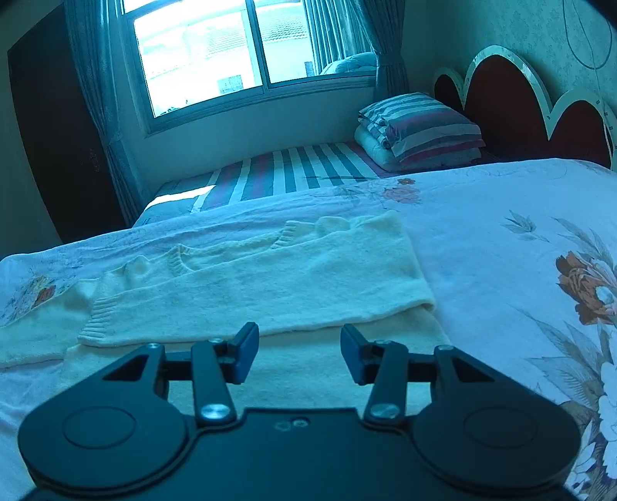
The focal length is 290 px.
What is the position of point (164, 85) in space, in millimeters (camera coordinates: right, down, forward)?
(-972, -1247, 1573)

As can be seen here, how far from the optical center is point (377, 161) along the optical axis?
4.346 feet

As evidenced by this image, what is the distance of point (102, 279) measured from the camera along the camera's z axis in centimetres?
35.2

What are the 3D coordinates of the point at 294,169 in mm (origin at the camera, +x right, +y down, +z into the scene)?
(-45, -503, 1495)

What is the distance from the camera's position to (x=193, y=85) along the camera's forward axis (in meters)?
1.622

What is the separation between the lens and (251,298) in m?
0.279

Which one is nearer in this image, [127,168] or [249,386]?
[249,386]

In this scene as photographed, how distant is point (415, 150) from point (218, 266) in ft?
3.749

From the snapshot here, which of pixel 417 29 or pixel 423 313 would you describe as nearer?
pixel 423 313

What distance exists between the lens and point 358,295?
25.7 centimetres

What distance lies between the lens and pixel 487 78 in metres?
1.030

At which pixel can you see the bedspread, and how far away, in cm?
(482, 232), 30.1 cm

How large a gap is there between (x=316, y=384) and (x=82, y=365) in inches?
9.96

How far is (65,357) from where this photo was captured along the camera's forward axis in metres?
0.241

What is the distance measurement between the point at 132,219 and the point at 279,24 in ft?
7.808

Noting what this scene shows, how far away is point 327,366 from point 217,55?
206.8 cm

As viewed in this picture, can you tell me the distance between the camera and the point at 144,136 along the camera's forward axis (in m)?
1.624
